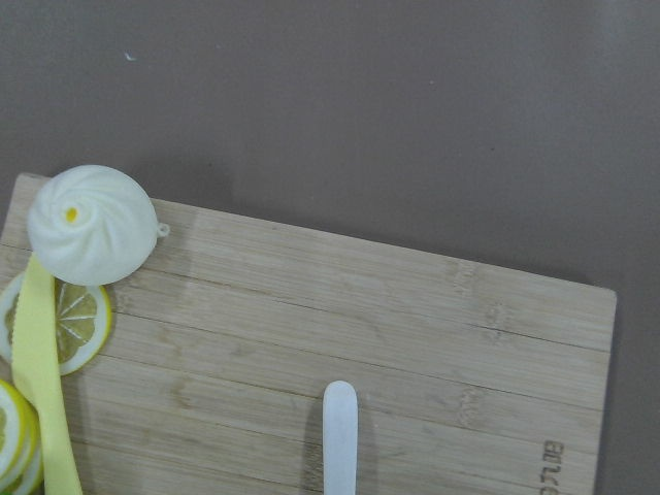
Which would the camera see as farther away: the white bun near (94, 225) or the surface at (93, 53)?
The surface at (93, 53) lies farther out.
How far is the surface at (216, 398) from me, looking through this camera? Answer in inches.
Looks like 9.7 inches.
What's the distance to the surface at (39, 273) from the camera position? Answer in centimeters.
Depth: 24.3 centimeters.
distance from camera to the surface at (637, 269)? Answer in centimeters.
27.6 centimeters or so.
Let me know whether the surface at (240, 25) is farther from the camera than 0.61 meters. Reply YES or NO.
NO
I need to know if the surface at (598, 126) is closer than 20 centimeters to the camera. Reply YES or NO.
NO
